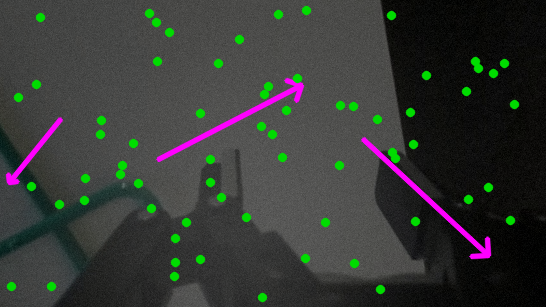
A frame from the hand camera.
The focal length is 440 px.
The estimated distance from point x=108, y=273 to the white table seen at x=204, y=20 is 17.8 cm.
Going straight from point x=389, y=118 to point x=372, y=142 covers 1.7 cm.
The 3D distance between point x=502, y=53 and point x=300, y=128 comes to 92.4 cm.
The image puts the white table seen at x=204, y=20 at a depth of 24.1 cm.
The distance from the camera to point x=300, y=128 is 26.4 cm.
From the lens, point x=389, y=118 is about 26.7 cm away.
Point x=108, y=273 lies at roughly 9.5 cm from the camera.
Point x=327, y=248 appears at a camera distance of 28.7 cm.
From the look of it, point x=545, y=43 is 102.3 cm from the camera.
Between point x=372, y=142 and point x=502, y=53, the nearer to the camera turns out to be point x=372, y=142.
